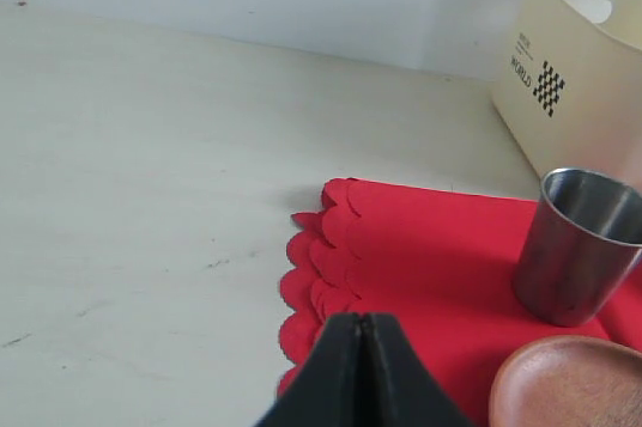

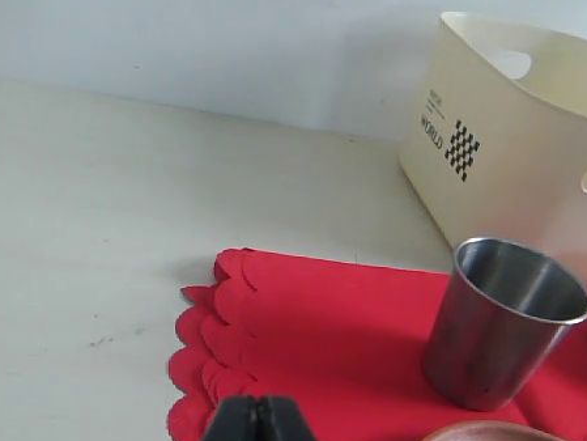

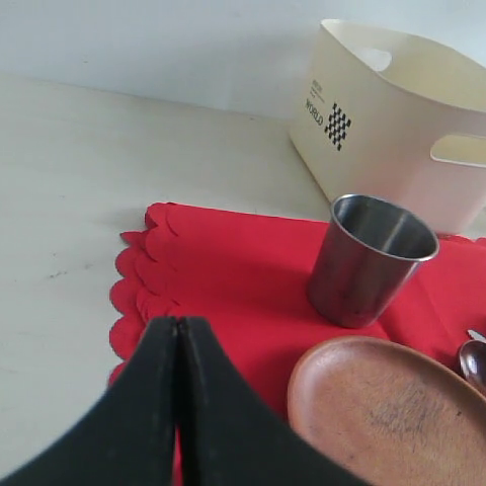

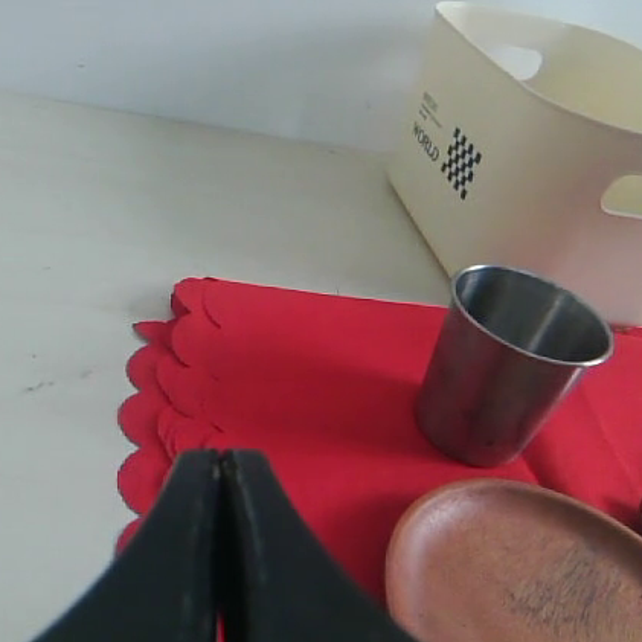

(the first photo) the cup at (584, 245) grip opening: 65 mm
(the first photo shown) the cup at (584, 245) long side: 98 mm
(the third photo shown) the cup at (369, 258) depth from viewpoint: 330 mm
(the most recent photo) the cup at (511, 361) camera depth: 329 mm
